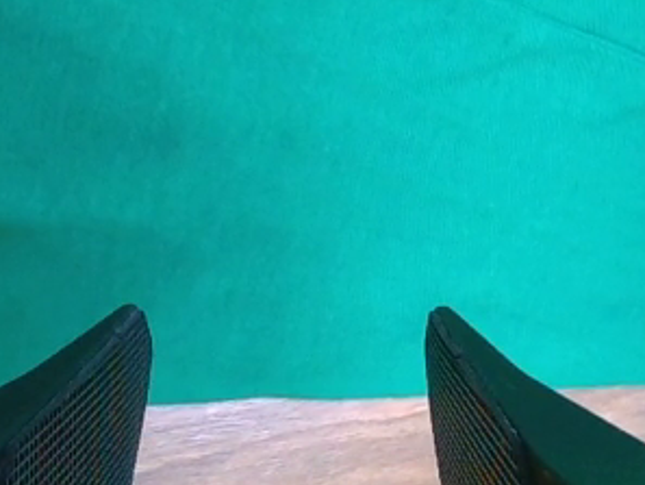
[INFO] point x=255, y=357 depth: 218 mm
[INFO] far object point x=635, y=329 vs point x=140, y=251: point x=635, y=329
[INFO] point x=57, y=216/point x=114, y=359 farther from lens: point x=57, y=216
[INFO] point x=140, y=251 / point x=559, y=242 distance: 138 mm
